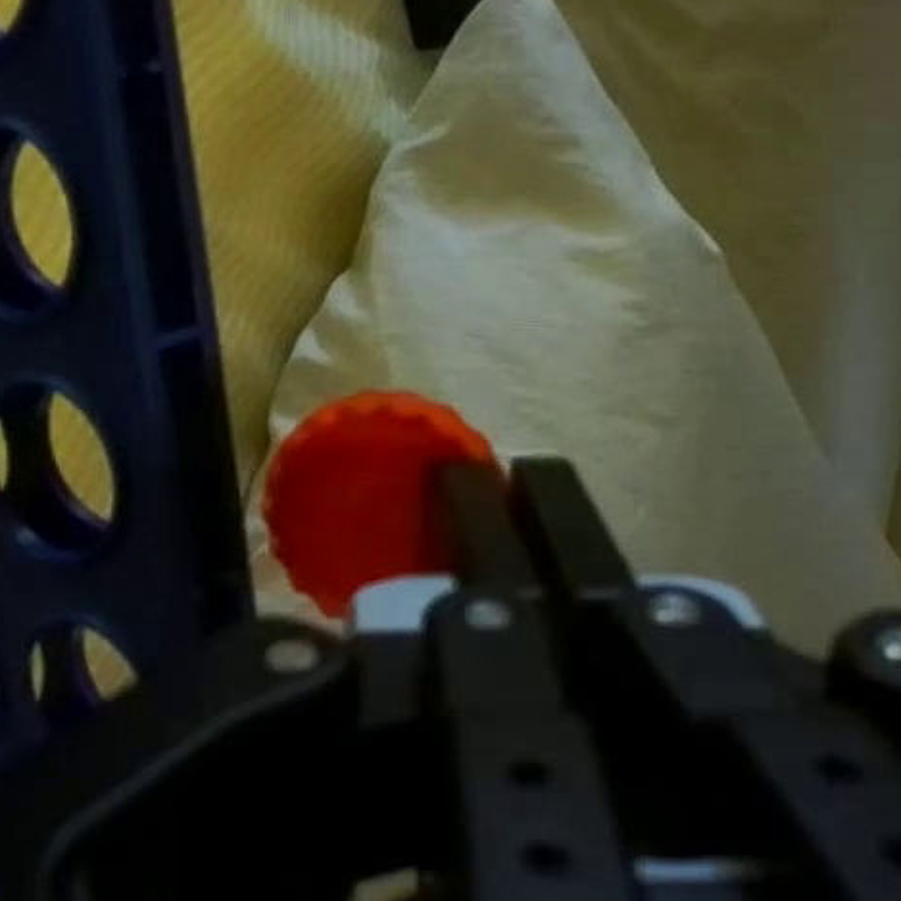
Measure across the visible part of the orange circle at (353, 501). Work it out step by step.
Real size ≈ 3.0 cm
Endpoints: (271, 537), (487, 444)
Size in pixels = √((487 - 271)² + (537 - 444)²) = 235 px
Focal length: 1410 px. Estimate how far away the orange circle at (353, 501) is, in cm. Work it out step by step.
Depth = focal length × real size / size in pixels = 1410 × 3.0 / 235 = 18.0 cm
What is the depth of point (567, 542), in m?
0.14
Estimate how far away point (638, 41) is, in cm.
84.9
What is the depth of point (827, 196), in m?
1.10
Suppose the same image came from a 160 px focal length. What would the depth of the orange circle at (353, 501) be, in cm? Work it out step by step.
Depth = focal length × real size / size in pixels = 160 × 3.0 / 235 = 2.0 cm
